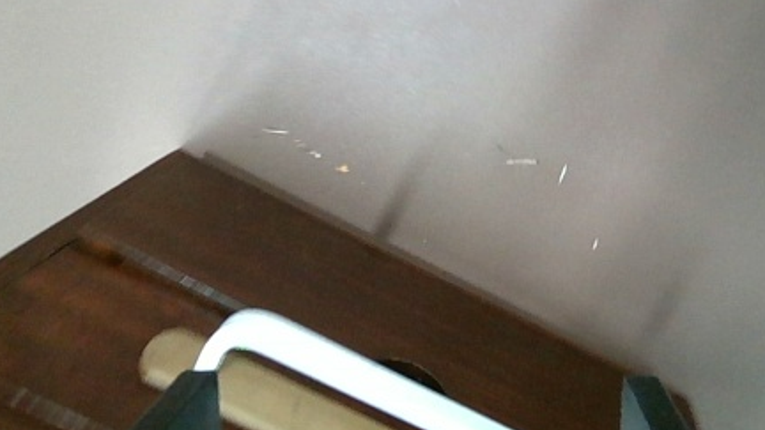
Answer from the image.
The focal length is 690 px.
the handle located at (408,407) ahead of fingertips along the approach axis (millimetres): 85
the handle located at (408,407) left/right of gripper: left
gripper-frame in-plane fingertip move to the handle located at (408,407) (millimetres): left 11 / down 48
